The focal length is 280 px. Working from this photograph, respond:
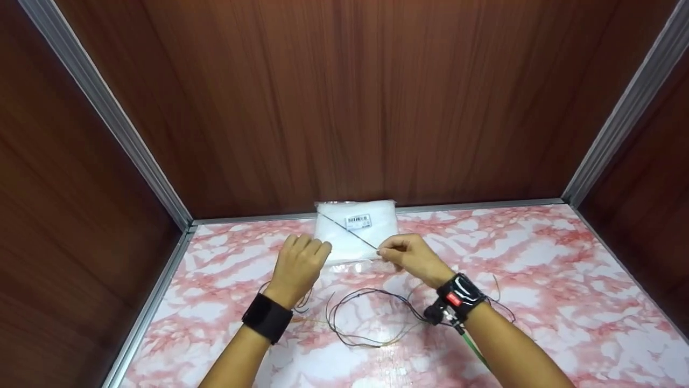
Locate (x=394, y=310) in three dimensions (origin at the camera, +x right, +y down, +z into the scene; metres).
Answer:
(0.123, 0.253, 0.630)

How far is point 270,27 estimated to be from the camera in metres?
0.565

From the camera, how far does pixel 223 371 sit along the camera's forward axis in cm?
41.4

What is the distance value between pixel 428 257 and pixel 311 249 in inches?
8.19

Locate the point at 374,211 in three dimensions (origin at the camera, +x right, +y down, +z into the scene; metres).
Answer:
(0.101, 0.043, 0.807)

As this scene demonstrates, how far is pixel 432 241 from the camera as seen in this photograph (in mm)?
758

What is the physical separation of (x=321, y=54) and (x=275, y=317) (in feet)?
1.707

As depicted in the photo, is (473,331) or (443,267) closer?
(473,331)

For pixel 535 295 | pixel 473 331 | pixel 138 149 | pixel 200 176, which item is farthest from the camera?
pixel 200 176

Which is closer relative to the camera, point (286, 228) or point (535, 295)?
point (535, 295)

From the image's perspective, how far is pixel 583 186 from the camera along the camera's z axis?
80.3 centimetres

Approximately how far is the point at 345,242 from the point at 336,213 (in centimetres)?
10.6

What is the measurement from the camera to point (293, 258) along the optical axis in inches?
19.72

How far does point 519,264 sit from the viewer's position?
68.6 cm

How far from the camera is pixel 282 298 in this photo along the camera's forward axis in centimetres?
48.4

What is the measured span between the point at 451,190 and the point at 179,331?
793 millimetres

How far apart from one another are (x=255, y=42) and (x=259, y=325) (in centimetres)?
54.0

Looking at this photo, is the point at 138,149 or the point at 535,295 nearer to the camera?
the point at 535,295

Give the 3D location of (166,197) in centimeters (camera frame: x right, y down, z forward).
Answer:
(-50.5, 0.3, 82.9)

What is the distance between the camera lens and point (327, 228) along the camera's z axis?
2.577 ft

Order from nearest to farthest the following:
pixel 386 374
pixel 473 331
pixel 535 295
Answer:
1. pixel 473 331
2. pixel 386 374
3. pixel 535 295

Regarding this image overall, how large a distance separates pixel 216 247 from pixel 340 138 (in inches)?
18.40

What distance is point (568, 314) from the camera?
0.593m
